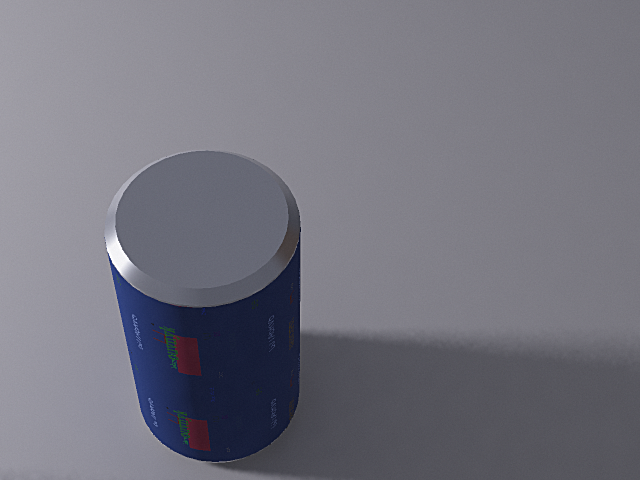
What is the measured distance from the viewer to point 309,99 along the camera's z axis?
0.61 metres

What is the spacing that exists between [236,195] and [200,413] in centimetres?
8.9

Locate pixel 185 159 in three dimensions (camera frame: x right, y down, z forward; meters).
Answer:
(-0.047, -0.028, 0.426)

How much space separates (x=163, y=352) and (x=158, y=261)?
4.0cm

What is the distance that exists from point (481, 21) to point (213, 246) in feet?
0.96

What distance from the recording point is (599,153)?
0.59 m

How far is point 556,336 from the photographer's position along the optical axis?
0.53 m

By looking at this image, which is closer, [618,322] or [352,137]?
[618,322]

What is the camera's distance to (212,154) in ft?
1.40

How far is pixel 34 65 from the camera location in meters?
0.62

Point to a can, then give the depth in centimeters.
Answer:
(209, 300), 39.6 centimeters

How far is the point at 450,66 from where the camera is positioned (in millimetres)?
624

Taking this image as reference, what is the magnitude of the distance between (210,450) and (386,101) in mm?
213

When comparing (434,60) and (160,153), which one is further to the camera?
(434,60)

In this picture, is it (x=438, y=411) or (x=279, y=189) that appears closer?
(x=279, y=189)

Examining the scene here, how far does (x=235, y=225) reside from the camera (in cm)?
41.0

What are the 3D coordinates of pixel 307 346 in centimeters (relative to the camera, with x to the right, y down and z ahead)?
(-0.5, 4.5, 52.5)

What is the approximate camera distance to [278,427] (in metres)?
0.49
